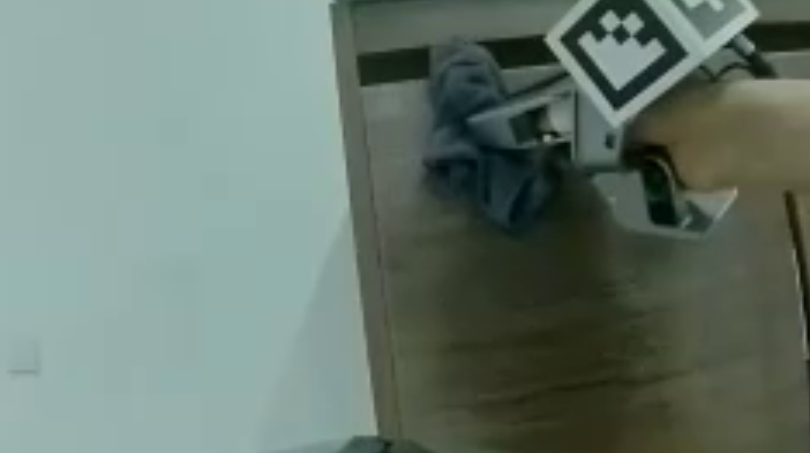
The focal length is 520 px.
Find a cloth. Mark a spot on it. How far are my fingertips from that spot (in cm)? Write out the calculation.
Where the fingertips would meet: at (409, 430), depth ≈ 11.0 cm
Cloth: at (510, 178), depth ≈ 36.6 cm
Ahead = object depth − fingertip depth = 36.6 − 11.0 = 25.6 cm
Right of the fingertips ≈ 9.0 cm
Down from the fingertips ≈ -6.2 cm
Distance = √(ahead² + right² + down²) = √(25.6² + 9.0² + (-6.2)²) = 27.8 cm
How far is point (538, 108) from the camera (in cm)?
32.2
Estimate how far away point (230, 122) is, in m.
0.973
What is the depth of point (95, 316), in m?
0.938
